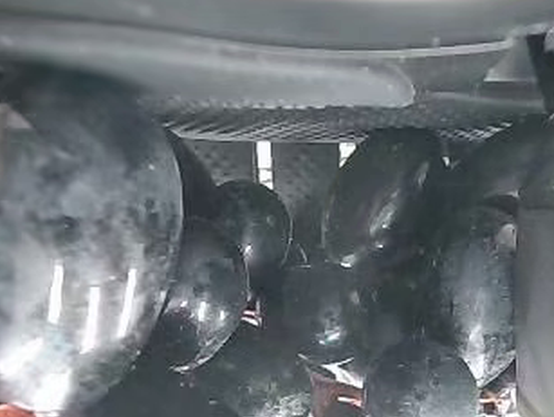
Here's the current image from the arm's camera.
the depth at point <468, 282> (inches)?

The depth is 3.4 in.

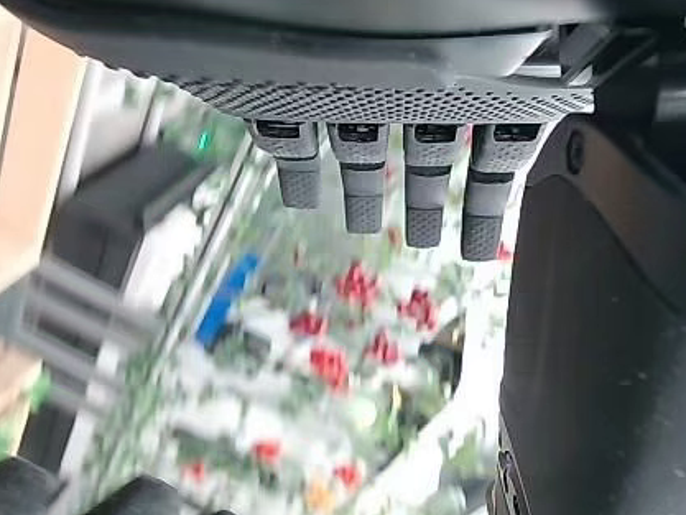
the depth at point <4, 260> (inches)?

The depth is 26.0 in.

